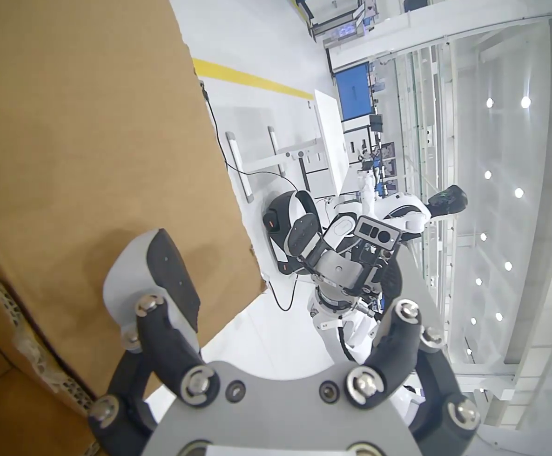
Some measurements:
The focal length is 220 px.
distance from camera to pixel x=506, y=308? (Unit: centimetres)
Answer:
It's 507.6 centimetres away.
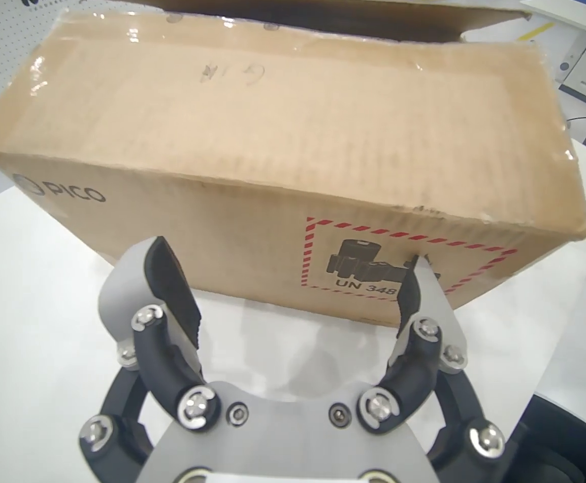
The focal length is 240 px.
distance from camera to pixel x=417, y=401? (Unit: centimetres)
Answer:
It's 6.4 centimetres away.
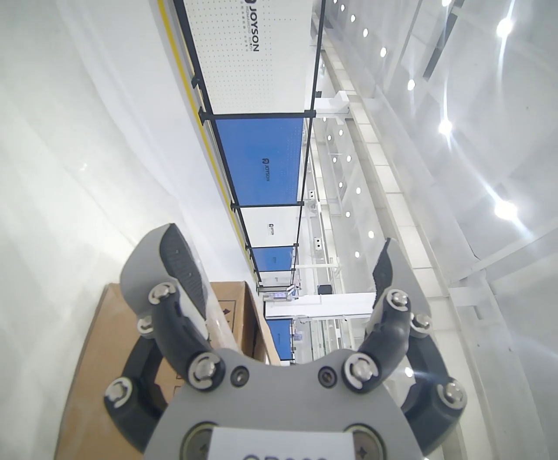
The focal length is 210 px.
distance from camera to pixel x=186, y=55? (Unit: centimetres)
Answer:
It's 172.0 centimetres away.
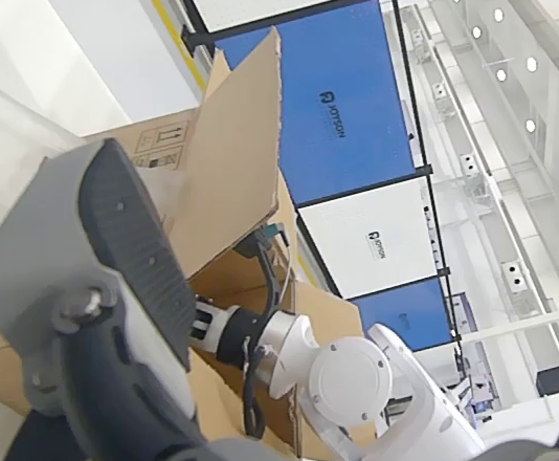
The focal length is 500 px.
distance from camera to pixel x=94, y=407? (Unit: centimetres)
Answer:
It's 8.0 centimetres away.
